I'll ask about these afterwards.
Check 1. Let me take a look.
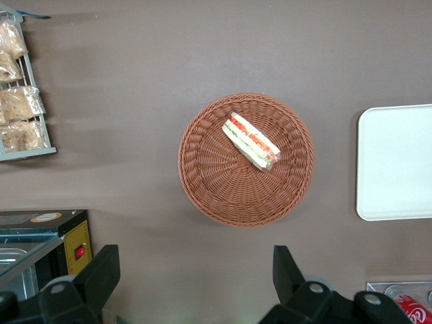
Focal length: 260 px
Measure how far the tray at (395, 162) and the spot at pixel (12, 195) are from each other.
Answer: about 93 centimetres
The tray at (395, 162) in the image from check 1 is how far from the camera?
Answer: about 61 centimetres
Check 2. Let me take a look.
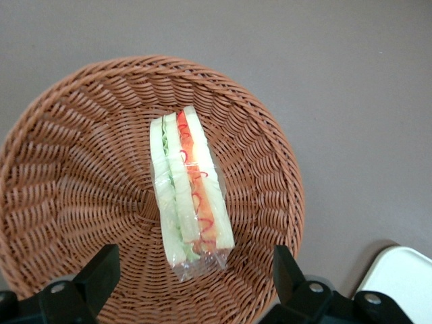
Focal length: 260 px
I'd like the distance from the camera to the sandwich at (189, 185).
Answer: about 21 centimetres
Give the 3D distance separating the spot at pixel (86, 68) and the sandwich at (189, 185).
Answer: about 14 centimetres
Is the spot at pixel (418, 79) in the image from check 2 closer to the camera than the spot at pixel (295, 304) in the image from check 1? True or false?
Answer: false
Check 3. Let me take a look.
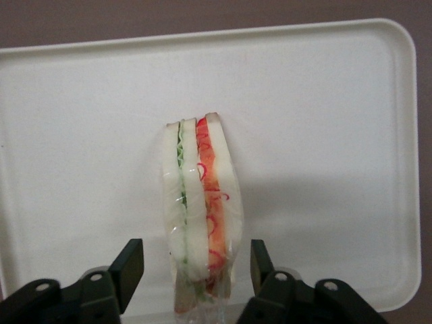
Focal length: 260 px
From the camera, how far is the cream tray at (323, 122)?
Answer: about 24 centimetres
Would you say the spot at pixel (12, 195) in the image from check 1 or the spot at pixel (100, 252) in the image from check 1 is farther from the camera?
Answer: the spot at pixel (12, 195) in the image from check 1
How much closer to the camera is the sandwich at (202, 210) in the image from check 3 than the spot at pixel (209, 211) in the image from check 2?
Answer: 3 centimetres
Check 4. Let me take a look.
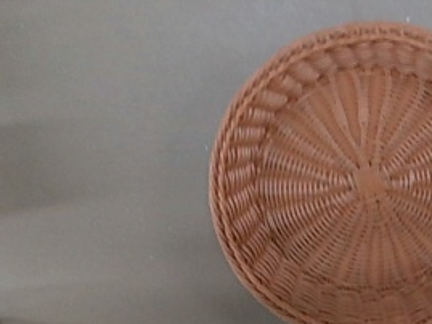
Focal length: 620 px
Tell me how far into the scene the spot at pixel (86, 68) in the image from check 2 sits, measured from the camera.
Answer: about 23 centimetres
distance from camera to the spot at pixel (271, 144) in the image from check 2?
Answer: about 25 centimetres
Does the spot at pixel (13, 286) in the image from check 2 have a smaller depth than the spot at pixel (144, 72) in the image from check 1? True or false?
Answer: true
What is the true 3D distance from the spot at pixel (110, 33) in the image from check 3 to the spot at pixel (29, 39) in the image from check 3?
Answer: about 7 centimetres
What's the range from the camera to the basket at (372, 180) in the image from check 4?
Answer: about 58 centimetres
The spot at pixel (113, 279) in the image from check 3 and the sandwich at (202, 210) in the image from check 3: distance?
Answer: about 6 centimetres
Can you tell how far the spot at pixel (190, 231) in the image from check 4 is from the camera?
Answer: about 64 centimetres
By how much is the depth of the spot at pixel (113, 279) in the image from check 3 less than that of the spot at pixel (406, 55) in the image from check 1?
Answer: 45 centimetres
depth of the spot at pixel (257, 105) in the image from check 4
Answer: about 56 centimetres
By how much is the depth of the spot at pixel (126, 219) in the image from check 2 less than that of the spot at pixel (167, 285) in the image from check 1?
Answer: 39 centimetres
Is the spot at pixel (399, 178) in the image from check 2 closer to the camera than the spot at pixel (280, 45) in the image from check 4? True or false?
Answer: true
